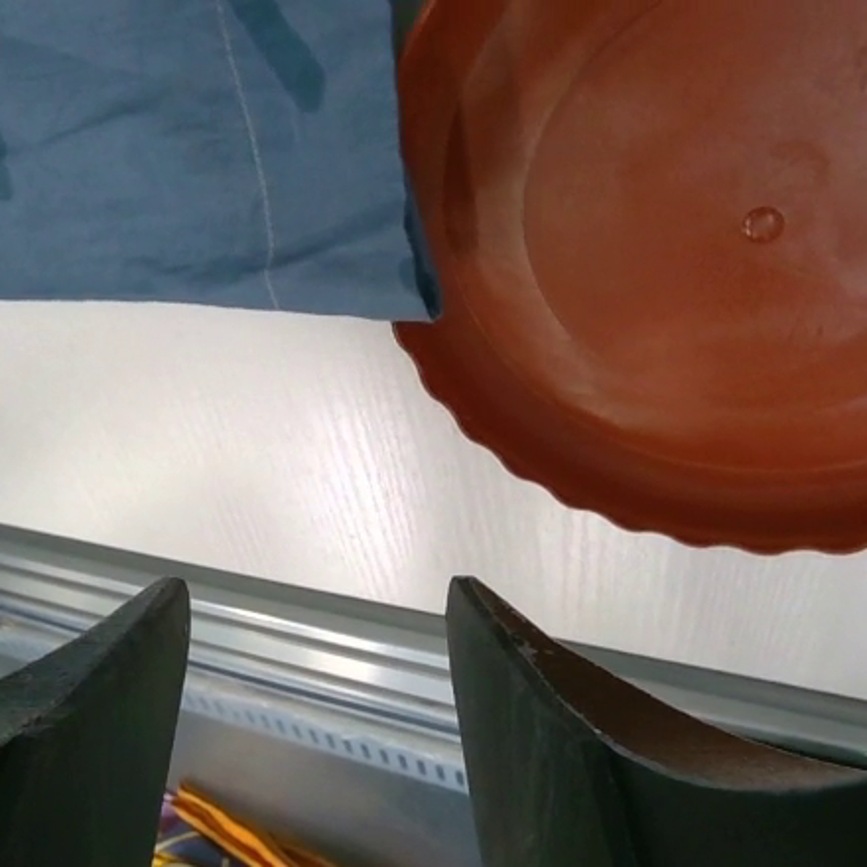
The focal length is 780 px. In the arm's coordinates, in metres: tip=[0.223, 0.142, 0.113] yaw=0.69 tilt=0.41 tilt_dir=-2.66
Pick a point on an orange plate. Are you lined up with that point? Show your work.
Orange plate: at (692, 205)
Spot straight below the gripper: (453, 329)
Gap right in the picture ≈ 0.048 m
Gap up in the picture ≈ 0.043 m
Picture right, in the arm's axes = (cos(yaw), sin(yaw)) = (cos(0.69), sin(0.69)) = (0.771, 0.637)
Picture up, in the arm's axes = (-sin(yaw), cos(yaw)) = (-0.637, 0.771)
Move = gap right × picture right + gap up × picture up = 0.048 × (0.771, 0.637) + 0.043 × (-0.637, 0.771) = (0.010, 0.064) m
Goal = tip + move = (0.223, 0.142) + (0.010, 0.064) = (0.233, 0.206) m
Distance to move = √(0.010² + 0.064²) = 0.065 m
Lined up (within 0.02 m)? 0.065 ≥ 0.02, so no
